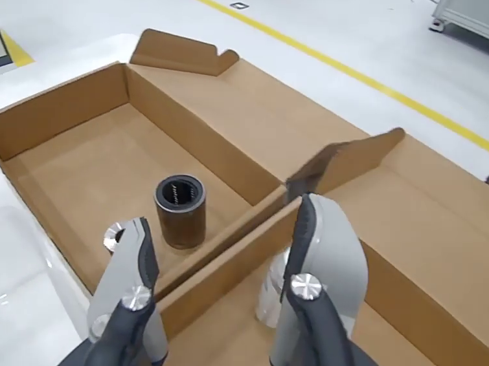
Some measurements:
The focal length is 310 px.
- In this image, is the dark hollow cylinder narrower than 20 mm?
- no
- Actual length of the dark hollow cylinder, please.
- I'd put the dark hollow cylinder at 83 mm.
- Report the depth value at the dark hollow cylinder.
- It's roughly 300 mm from the lens.
